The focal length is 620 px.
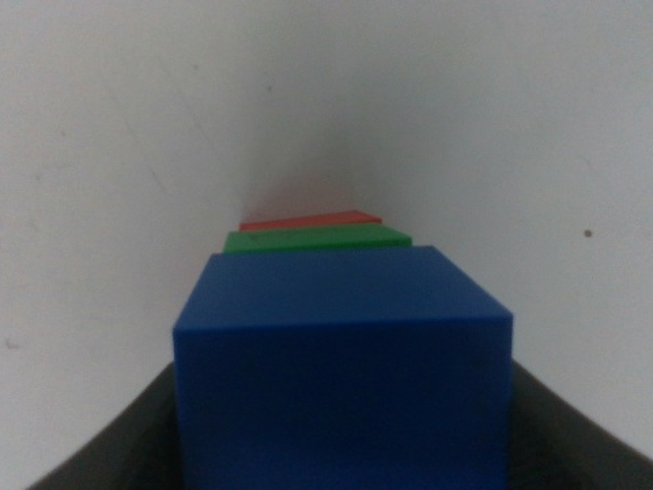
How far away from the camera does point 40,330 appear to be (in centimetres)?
24.6

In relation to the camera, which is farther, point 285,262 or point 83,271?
point 83,271

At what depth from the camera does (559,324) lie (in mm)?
272

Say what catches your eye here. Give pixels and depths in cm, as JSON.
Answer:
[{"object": "blue cube", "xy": [343, 355], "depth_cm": 10.1}]

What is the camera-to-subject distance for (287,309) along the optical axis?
0.355 feet

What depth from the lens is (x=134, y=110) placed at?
23.7 centimetres

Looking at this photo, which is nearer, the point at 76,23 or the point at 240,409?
the point at 240,409

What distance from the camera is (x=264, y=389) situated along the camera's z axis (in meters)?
0.100

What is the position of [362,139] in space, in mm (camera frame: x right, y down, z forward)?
(15, -43, 252)

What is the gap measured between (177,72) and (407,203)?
0.106 metres

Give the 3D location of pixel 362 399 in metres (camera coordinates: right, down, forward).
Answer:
(0.006, 0.025, 0.101)

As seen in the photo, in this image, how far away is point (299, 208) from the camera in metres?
0.252

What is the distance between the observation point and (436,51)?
0.253 meters

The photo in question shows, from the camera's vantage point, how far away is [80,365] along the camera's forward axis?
25.0 centimetres

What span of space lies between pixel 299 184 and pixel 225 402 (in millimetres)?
159

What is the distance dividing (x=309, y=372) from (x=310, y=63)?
0.173 m

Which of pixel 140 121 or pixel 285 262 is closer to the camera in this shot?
pixel 285 262

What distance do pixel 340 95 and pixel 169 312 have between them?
0.368 feet
